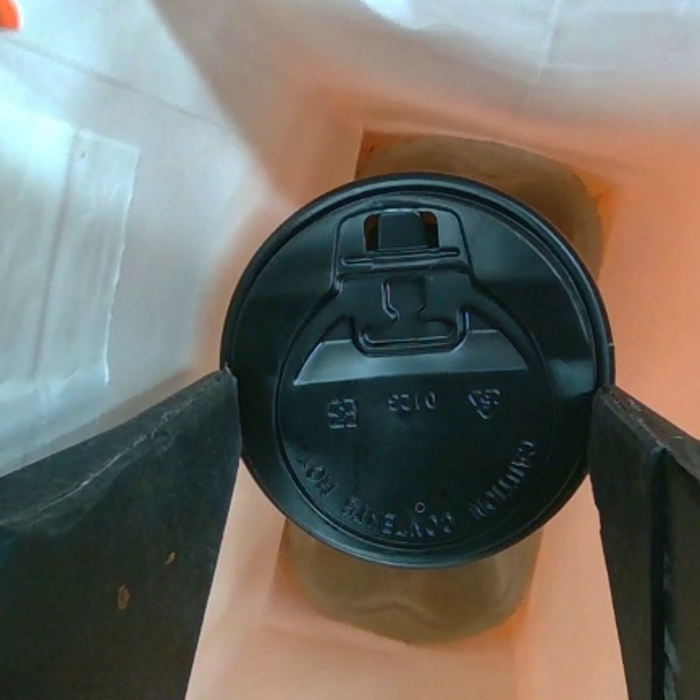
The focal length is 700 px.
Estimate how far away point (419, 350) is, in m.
0.144
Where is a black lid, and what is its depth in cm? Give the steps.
Location: (416, 356)
Edges: (377, 178), (464, 561)
Apparent span = sqrt((464 - 377)^2 + (561 - 178)^2) = 393 px
Physical span: about 8.2 cm
Depth = focal length * physical span / apparent span = 700 * 8.2 / 393 = 14.6 cm
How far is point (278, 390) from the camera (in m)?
0.144
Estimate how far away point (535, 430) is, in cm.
14.4
